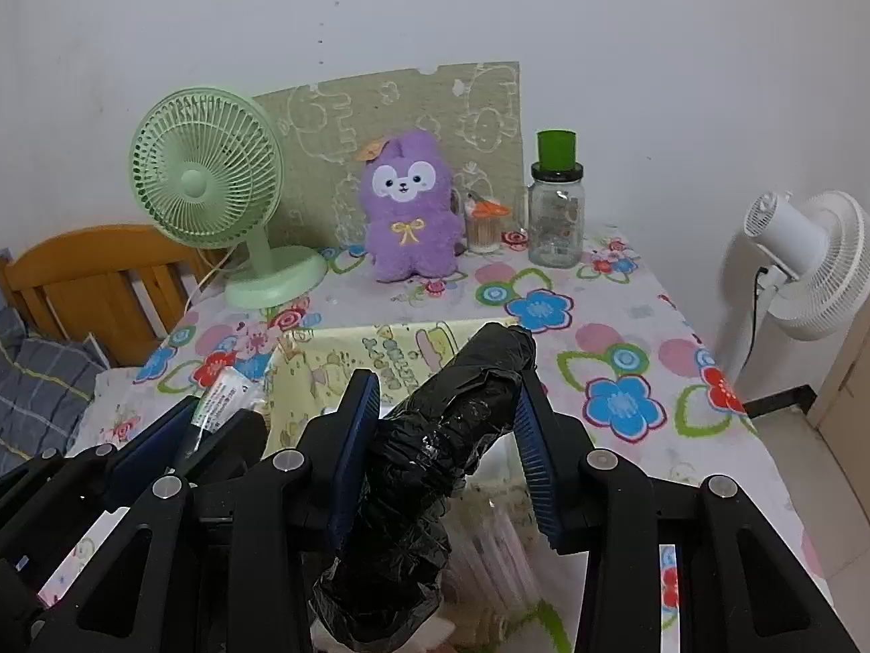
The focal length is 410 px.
In the image, which direction should the black plastic bag roll be nudged to increase its distance from the white fan, right or left?
Options: right | left
Answer: left
Would shifting the black plastic bag roll to the right, in the camera's view, reduce its clearance from the white fan?
Options: yes | no
Answer: yes
A list sorted from nearest to farthest from the camera puts the black plastic bag roll before the white fan. Is that order wrong or correct?
Options: wrong | correct
Answer: correct
In a depth map from this camera where larger values mean farther, would the white fan have a smaller value than the black plastic bag roll?
Options: yes | no
Answer: no
